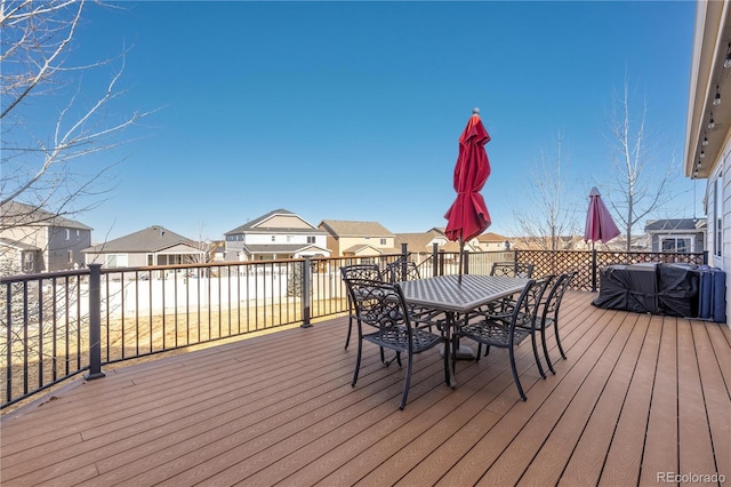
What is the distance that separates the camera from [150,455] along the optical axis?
1.63 m

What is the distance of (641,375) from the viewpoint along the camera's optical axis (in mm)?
2609

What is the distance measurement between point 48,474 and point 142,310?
40.0 feet

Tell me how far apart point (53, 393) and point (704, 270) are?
7722mm

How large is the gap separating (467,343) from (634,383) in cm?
142

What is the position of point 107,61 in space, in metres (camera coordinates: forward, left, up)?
(3.08, 2.59, 1.83)

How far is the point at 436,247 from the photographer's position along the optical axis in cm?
583

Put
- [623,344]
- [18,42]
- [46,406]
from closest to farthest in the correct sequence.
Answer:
[46,406], [18,42], [623,344]

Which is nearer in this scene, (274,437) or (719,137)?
(274,437)

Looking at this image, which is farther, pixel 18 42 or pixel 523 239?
pixel 523 239

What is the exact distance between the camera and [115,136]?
334 centimetres

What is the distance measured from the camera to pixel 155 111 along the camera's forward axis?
341 centimetres

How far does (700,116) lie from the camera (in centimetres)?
380

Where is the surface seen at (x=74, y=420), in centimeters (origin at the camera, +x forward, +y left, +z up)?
(197, 187, -114)

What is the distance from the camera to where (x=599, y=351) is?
3195mm

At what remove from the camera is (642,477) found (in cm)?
145

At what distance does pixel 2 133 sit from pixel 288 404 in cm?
347

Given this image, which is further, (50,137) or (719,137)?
(719,137)

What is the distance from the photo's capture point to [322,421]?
1937mm

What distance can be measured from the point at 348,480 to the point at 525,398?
1.44 metres

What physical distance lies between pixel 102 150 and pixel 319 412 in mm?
3544

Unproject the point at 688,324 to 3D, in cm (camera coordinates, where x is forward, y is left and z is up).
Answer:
(426, -449, -112)

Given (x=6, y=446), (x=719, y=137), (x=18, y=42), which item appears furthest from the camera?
(x=719, y=137)
